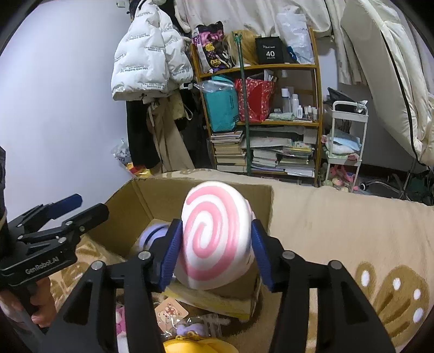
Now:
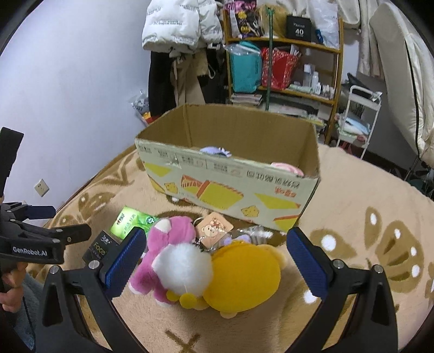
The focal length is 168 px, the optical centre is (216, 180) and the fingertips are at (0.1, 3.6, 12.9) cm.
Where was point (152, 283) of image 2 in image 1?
out of view
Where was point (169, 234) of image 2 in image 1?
[120, 325]
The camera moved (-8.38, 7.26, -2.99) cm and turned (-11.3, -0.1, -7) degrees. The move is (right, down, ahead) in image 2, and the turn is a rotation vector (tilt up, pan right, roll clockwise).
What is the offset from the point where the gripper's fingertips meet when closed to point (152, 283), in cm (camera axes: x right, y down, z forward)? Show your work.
Same point in image 1: out of view, so can't triangulate
Depth ≈ 15.1 cm
Right of the camera ≈ -7.1 cm
Down from the camera ≈ 11.5 cm
Offset = (right, down, depth) − fingertips = (-7.1, 11.5, 15.1) − (0.1, 3.6, 12.9) = (-7.2, 7.9, 2.2) cm
Between the fingers? no
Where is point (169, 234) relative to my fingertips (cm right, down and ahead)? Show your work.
Same point in image 1: (120, 325)
Lens distortion: too large to triangulate
Depth ≈ 18.4 cm
Right of the camera ≈ -5.5 cm
Down from the camera ≈ 6.4 cm
Offset = (right, down, depth) − fingertips = (-5.5, 6.4, 18.4) − (0.1, 3.6, 12.9) = (-5.6, 2.8, 5.5) cm
Between the fingers? no
